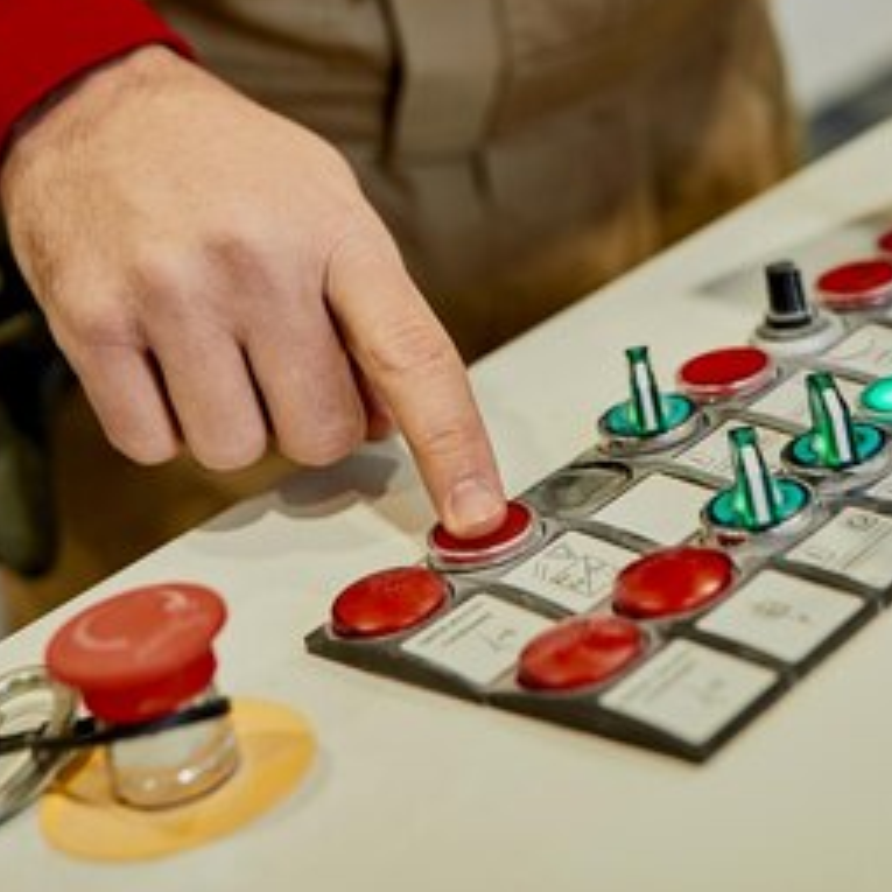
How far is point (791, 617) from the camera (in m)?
0.567
